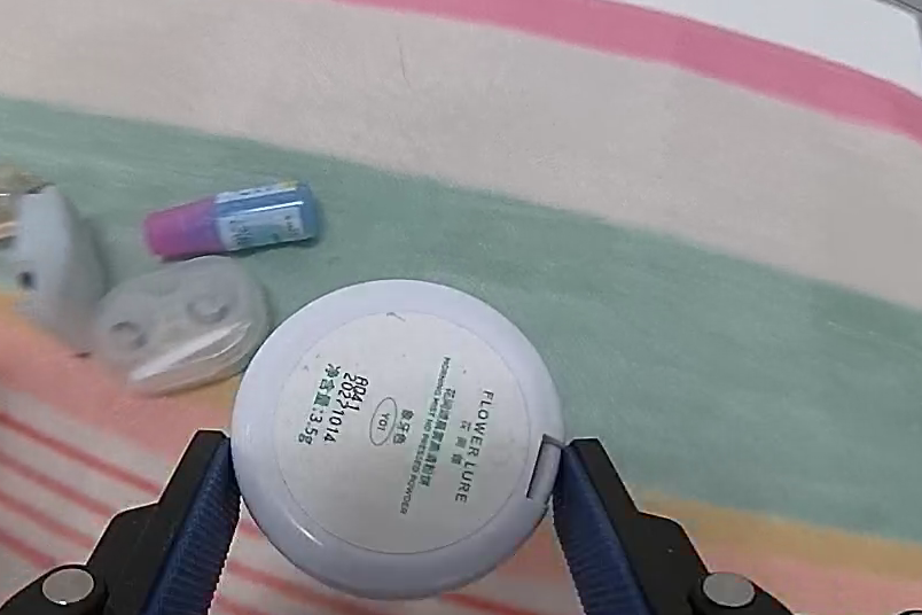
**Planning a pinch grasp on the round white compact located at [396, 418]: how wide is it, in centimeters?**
5.4 centimeters.

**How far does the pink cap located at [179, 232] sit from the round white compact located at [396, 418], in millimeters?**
137 millimeters.

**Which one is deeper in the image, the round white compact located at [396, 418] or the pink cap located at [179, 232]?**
The pink cap.

